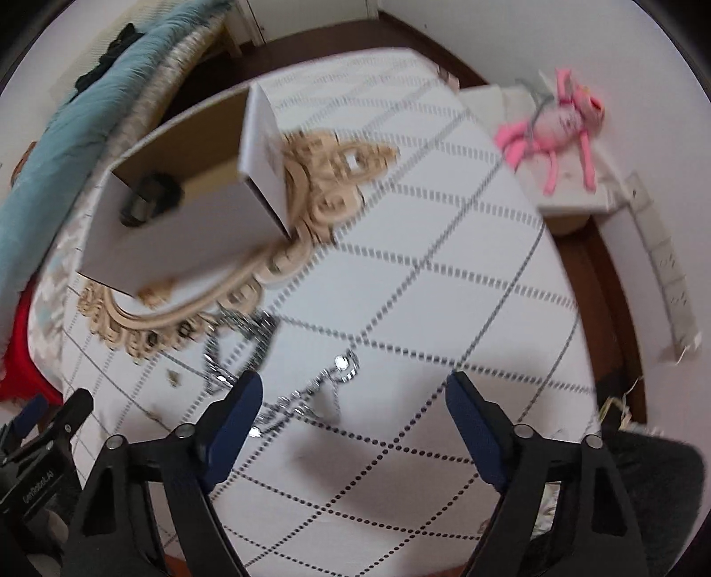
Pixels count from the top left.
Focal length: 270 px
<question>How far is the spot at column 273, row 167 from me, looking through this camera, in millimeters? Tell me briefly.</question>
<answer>Maybe 174 mm.</answer>
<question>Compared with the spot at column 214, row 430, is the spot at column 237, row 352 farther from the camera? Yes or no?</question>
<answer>yes</answer>
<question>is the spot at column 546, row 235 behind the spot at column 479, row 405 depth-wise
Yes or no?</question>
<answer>yes</answer>
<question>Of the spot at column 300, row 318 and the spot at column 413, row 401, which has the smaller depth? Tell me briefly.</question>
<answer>the spot at column 413, row 401</answer>
